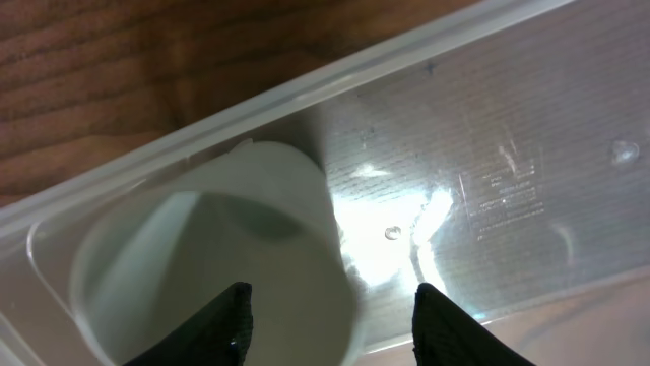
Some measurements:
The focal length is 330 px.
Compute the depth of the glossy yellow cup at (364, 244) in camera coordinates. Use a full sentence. I don't see any glossy yellow cup in this image.
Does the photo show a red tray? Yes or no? no
Give me the range from the camera to point (540, 44). Use a full sentence. Seen from the camera, point (540, 44) lies at a depth of 14.3 cm.
